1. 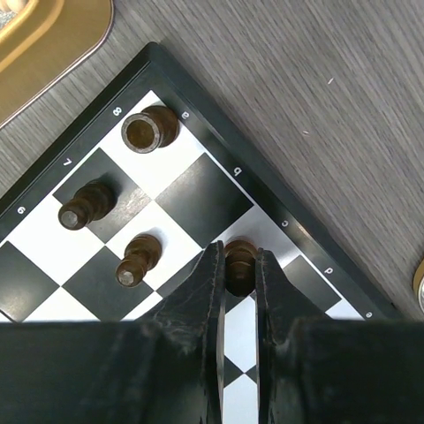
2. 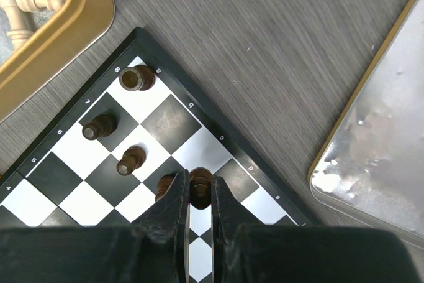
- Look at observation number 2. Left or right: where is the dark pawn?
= left
